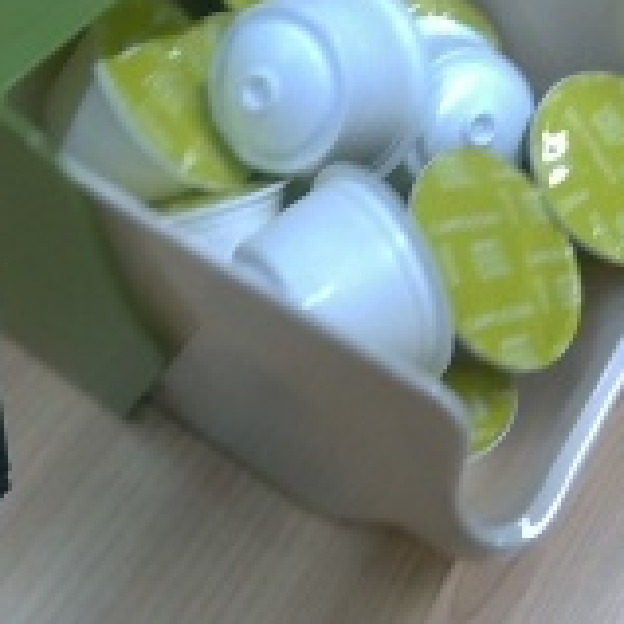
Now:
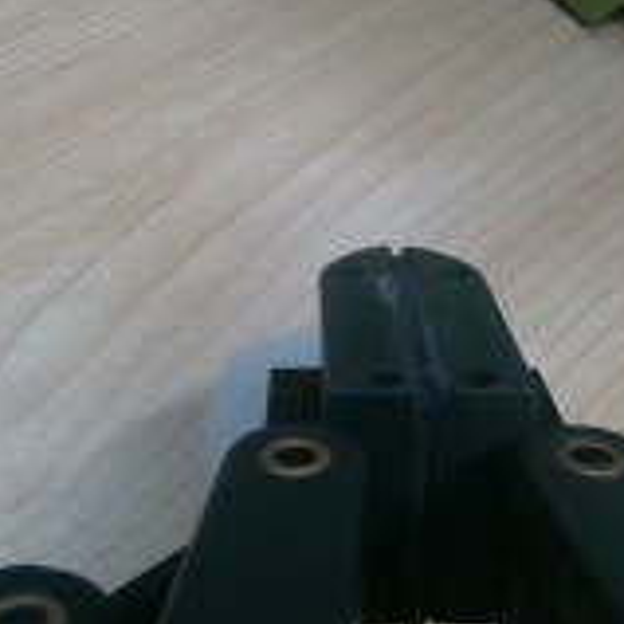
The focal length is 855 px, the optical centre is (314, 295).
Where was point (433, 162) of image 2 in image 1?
[3, 601]
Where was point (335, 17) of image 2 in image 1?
out of view
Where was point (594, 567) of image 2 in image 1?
on the gripper
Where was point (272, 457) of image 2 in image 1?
on the gripper
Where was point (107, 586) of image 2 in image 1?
out of view
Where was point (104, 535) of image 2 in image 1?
out of view
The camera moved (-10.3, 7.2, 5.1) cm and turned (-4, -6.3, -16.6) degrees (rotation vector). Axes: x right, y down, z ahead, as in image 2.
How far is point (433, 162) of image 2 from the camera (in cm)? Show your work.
Same point in image 1: (3, 601)
Lens distortion: small
Without the rotation = (3, 601) rotated by (4, 6.3, 16.6) degrees = (48, 444)
Shift in x = 48 - 433 = -385 px
Pixels from centre = 48 - 314 = -266 px
Depth = (focal length × move right - pixels from centre × move ahead) / shift = (855 × (-10.3) - (-266) × 5.1) / (-385) = (-8806.5 - (-1356.6)) / (-385) = -7449.9 / (-385) = 19.4 cm
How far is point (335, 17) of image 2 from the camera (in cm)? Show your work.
Same point in image 1: out of view, so can't triangulate
Depth by eye ≈ 21.2 cm
